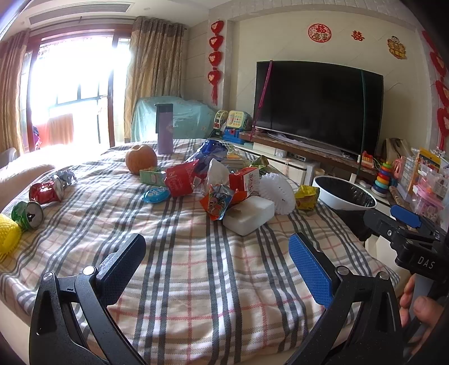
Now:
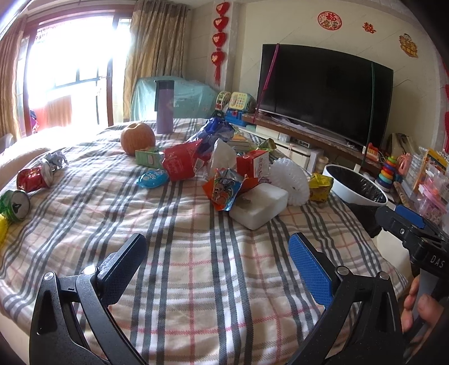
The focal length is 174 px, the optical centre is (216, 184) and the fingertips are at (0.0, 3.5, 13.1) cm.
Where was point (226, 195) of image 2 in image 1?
[219, 207]
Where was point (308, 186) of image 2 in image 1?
[294, 196]
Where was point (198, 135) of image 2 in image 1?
[195, 156]
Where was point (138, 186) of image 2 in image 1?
[143, 201]
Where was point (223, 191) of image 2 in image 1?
[217, 203]
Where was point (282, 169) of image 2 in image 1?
[270, 183]
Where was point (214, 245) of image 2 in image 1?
[210, 249]
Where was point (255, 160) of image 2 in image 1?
[245, 176]
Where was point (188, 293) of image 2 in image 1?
[187, 286]
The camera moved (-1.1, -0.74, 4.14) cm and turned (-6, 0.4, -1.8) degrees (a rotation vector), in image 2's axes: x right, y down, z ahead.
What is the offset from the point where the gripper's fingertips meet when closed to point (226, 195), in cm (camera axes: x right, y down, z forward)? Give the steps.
Match in image 1: (219, 207)
Lens distortion: small
Corrected for the turn = (219, 207) rotated by (6, -0.4, 1.8) degrees = (217, 189)
Parallax in x = 217 − 226 = -9 px, too small to triangulate
Estimated depth ≈ 23.7 cm
Right of the camera = (x − centre x) × depth / focal length = (226 − 216) × 23.7 / 174 = 1.4 cm
Down from the camera = (y − centre y) × depth / focal length = (195 − 184) × 23.7 / 174 = 1.5 cm
Offset = (right, down, depth) − fingertips = (1.4, 1.5, 23.7) − (0.0, 3.5, 13.1) = (1.4, -2.0, 10.6) cm
Between the fingers? no
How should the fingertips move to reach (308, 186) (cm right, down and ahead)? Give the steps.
Match in image 1: (294, 196)
Lens distortion: too large to triangulate
Estimated depth ≈ 25.8 cm
Right of the camera ≈ 15.4 cm
Down from the camera ≈ 0.3 cm
Offset = (right, down, depth) − fingertips = (15.4, 0.3, 25.8) − (0.0, 3.5, 13.1) = (15.4, -3.2, 12.7) cm
Between the fingers? no
